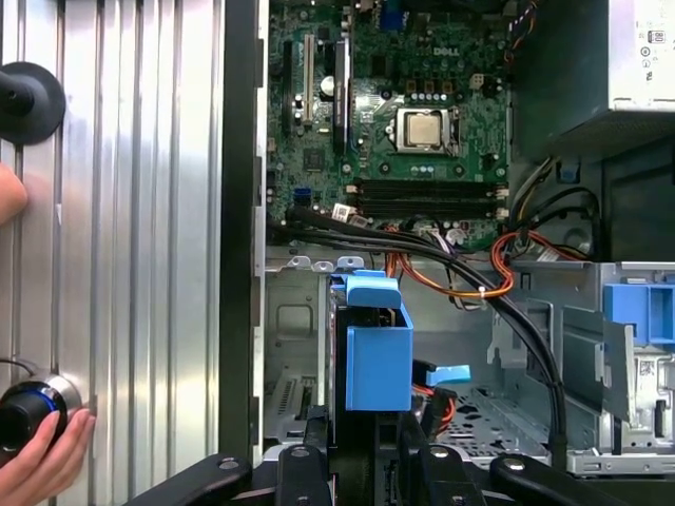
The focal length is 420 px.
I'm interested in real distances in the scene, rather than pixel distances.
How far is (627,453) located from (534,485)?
24.7 centimetres

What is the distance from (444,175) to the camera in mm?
419

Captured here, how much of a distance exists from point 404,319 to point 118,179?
39.5 cm

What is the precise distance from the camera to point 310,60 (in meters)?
0.41

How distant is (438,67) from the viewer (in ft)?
1.38

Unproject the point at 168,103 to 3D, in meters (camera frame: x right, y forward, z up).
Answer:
(-0.175, 0.428, 0.159)

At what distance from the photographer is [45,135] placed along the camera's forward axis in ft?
1.38

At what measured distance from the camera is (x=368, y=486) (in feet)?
0.44

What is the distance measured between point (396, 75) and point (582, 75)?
0.560 ft

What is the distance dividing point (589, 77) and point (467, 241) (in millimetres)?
173

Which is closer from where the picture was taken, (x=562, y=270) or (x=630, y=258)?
(x=562, y=270)

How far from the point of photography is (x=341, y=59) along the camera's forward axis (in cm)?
34.8

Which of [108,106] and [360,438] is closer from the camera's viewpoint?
[360,438]

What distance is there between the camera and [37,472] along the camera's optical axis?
37.1cm

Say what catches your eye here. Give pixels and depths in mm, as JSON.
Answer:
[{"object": "slatted table", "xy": [138, 211], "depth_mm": 425}]

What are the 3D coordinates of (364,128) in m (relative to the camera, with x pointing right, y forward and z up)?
(0.027, 0.416, 0.130)

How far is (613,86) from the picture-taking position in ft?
0.93

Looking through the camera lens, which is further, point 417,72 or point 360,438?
point 417,72
